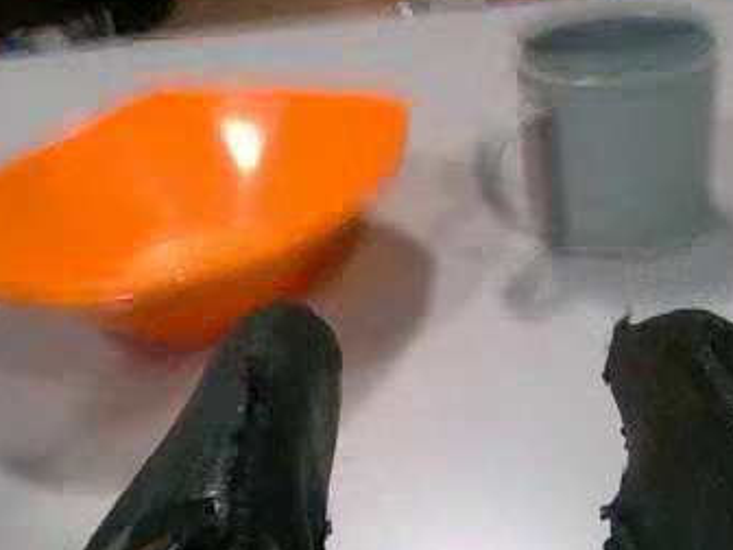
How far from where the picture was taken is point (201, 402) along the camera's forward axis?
78 mm

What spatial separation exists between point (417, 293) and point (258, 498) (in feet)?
0.946

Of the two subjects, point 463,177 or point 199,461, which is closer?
point 199,461

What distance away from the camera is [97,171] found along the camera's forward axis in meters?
0.411

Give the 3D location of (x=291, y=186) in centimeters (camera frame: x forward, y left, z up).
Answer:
(39.5, 3.3, 3.9)

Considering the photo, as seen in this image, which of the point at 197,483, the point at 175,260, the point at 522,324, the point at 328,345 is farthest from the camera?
the point at 175,260

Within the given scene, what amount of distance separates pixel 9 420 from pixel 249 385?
28.5 cm

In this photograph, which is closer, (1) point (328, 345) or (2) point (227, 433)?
(2) point (227, 433)

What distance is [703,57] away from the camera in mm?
305

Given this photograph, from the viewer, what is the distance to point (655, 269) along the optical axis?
34.0 cm

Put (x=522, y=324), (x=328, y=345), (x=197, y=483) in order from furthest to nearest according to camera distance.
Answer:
(x=522, y=324), (x=328, y=345), (x=197, y=483)

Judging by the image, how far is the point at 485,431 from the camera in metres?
0.282

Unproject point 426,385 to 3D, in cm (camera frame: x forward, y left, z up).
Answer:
(30.7, -2.1, -3.9)

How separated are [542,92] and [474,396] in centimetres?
11.1

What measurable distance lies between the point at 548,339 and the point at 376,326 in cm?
6.7

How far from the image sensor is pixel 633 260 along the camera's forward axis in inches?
13.30

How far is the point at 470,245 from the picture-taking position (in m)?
0.378

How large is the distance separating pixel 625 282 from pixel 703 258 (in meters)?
0.035

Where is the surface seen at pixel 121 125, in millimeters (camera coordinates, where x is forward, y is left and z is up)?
(421, 115, 70)

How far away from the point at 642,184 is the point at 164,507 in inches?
11.08

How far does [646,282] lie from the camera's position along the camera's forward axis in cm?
33.4

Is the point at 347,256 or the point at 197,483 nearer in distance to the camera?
the point at 197,483

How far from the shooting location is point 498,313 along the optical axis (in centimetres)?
33.5
